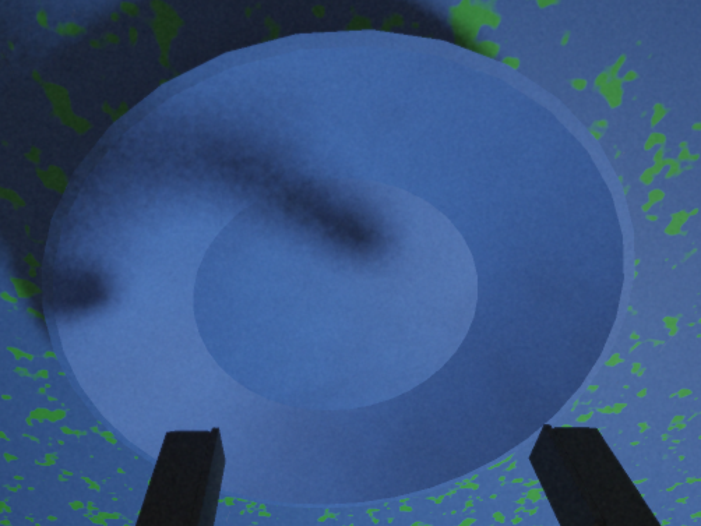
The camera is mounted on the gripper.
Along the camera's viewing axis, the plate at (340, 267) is 14.8 cm out.
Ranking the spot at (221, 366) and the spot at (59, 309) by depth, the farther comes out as the spot at (221, 366).
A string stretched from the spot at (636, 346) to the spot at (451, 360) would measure 7.9 cm.
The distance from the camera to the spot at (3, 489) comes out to 19.7 cm.
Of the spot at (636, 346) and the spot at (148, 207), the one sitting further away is the spot at (636, 346).
